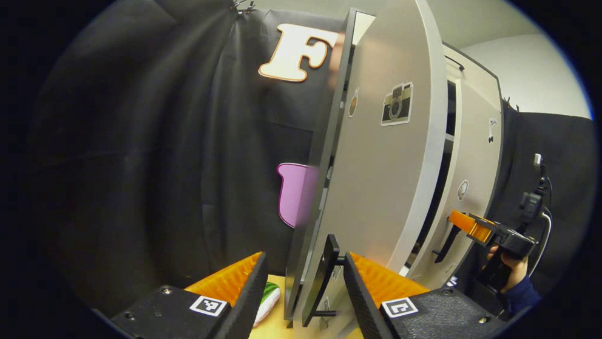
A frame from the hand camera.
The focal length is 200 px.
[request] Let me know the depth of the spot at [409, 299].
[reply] The spot at [409, 299] sits 6.3 cm from the camera.
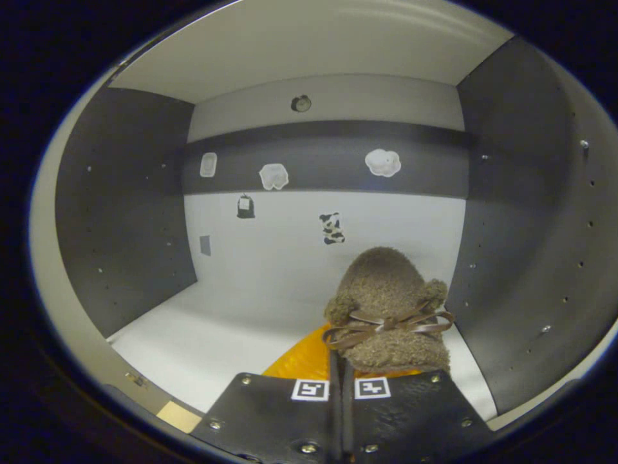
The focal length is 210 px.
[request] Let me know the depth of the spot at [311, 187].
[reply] The spot at [311, 187] sits 29.7 cm from the camera.
